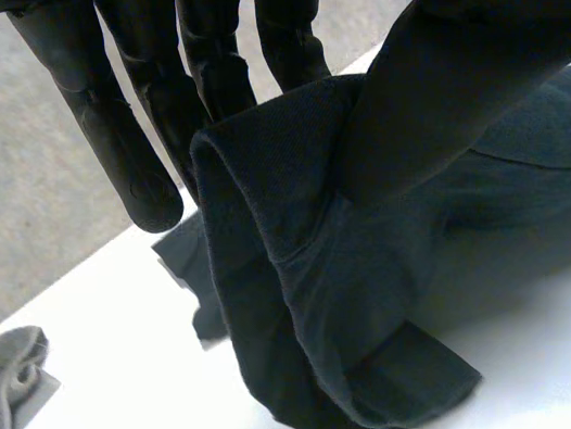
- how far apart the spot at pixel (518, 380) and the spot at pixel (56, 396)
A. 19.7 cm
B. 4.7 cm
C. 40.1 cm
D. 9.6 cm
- C. 40.1 cm
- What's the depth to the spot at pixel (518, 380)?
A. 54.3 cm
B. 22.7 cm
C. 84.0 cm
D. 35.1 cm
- B. 22.7 cm
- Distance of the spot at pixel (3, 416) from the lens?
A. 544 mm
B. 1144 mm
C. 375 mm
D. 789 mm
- C. 375 mm
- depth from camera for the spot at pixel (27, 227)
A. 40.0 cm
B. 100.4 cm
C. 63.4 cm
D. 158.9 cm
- C. 63.4 cm
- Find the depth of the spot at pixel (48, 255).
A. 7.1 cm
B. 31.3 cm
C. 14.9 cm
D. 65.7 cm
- D. 65.7 cm
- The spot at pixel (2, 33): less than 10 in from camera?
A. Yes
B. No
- B. No
